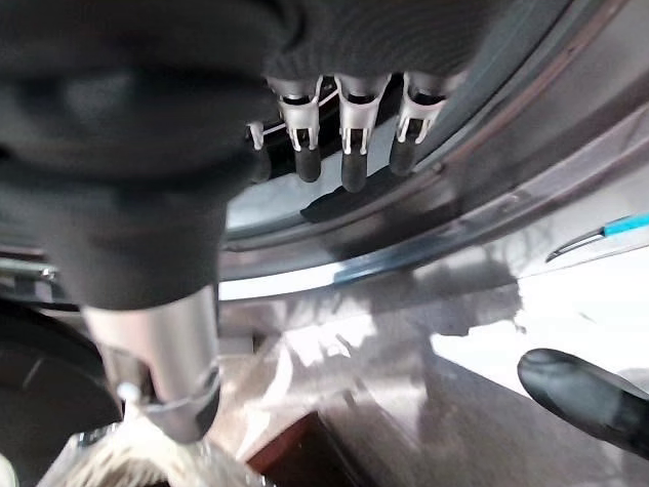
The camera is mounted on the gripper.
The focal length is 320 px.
Q: Checking: how far is the spot at (604, 199) from my camera right now (mm)? Roughly is fine. Don't use digits.
A: one hundred seventy-three millimetres
Q: between the spot at (505, 386) and the spot at (526, 194) which is further from camera
A: the spot at (505, 386)
Q: Tell me if the spot at (470, 192) is farther away than the spot at (498, 118).
A: yes
Q: What's farther from the viewpoint: the spot at (458, 346) or the spot at (13, 36)?
A: the spot at (458, 346)
Q: Distance, the spot at (458, 346) to the spot at (498, 118) (mm)? Roughly is fine. Don't use digits.
A: four hundred seventy-nine millimetres
